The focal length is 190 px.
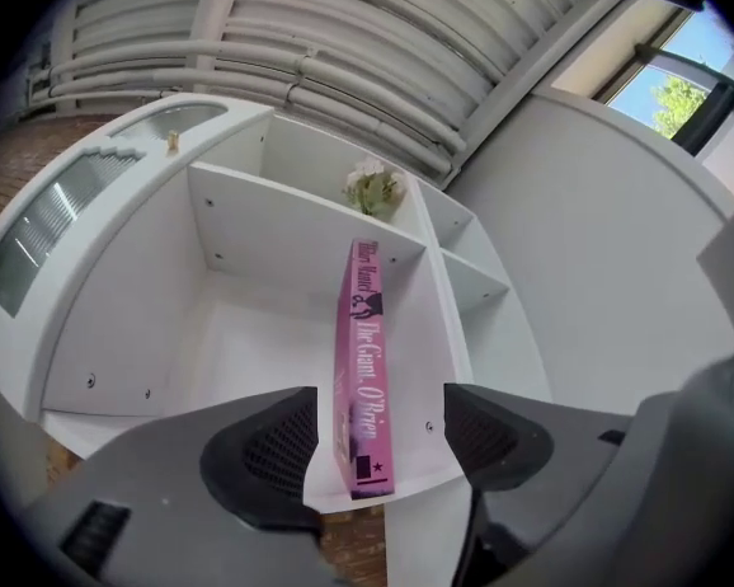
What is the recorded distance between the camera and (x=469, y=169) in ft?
3.857

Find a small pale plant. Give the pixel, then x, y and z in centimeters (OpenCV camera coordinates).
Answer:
[376,191], at (2.3, -27.9, 48.3)

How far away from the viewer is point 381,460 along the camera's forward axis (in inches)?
5.54

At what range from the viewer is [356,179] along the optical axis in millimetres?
501

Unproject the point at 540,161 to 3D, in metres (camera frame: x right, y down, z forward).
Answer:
(0.922, -0.713, 0.667)

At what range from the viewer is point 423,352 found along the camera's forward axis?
11.79 inches

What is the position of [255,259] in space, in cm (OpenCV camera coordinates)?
(-23.3, -6.9, 37.1)

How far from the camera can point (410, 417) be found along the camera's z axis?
0.916ft

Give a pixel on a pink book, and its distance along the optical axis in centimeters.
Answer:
(362, 357), 19.2 centimeters

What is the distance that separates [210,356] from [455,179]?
1762 millimetres

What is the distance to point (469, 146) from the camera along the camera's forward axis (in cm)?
107.5

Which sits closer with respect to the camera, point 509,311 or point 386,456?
point 386,456

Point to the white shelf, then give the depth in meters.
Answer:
(227, 216), 0.286 meters

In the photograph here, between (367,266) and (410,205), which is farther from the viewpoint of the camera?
(410,205)

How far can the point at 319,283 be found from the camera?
43.7 centimetres

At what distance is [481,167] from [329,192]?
46.77 inches

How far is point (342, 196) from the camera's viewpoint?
0.598m

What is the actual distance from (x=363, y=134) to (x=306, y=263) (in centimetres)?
108.0

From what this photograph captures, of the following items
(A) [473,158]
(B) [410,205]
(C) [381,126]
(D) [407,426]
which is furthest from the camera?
(A) [473,158]

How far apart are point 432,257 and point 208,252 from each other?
0.462 meters
